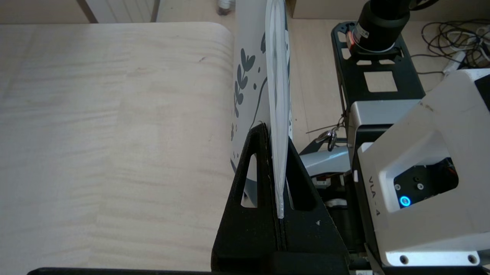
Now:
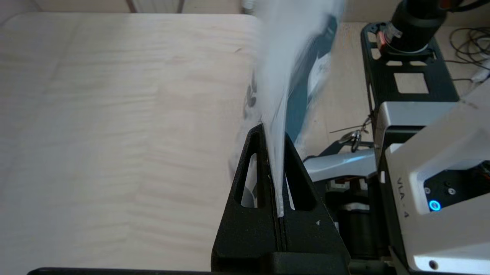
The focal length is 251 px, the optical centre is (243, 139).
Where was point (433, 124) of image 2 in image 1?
[398, 124]
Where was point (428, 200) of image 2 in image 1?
[399, 196]
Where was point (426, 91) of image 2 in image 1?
[395, 89]
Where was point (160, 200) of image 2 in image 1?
[123, 219]
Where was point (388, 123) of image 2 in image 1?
[359, 122]
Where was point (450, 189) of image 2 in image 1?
[419, 184]
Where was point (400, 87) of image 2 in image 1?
[370, 86]
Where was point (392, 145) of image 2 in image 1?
[363, 144]
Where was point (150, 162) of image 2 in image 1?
[112, 181]
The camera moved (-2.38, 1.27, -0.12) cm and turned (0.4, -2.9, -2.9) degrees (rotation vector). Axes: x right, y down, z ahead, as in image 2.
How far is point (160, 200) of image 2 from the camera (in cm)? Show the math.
In image 1: (123, 219)
Lens distortion: small
With the camera's turn undone = (123, 219) rotated by (-0.4, 2.9, 2.9) degrees = (134, 213)
Shift in x = 134 − 160 = -26 px
Pixels from centre = 134 − 243 = -109 px
Depth = (focal length × move right − pixels from centre × move ahead) / shift = (251 × (-2.38) − (-109) × (-0.12)) / (-26) = (-597.38 − 13.08) / (-26) = -610.46 / (-26) = 23.5 cm
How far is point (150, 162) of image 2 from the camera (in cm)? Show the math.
In image 1: (112, 181)
Lens distortion: small
With the camera's turn undone = (112, 181) rotated by (-0.4, 2.9, 2.9) degrees = (126, 176)
Shift in x = 126 − 150 = -24 px
Pixels from centre = 126 − 243 = -117 px
Depth = (focal length × move right − pixels from centre × move ahead) / shift = (251 × (-2.38) − (-117) × (-0.12)) / (-24) = (-597.38 − 14.04) / (-24) = -611.42 / (-24) = 25.5 cm
